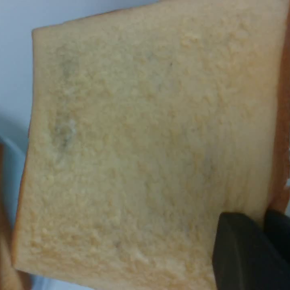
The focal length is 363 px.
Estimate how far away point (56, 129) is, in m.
0.153
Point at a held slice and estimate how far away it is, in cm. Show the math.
Pixel: (155, 141)
Edge pixels: (28, 133), (289, 150)
Size in pixels = sqrt((289 - 28)^2 + (150 - 133)^2) = 262 px
Real size: about 10.1 cm
Distance from the camera = focal length * real size / size in pixels = 363 * 10.1 / 262 = 14.0 cm
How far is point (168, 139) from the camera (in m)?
0.130
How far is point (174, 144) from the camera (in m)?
0.129
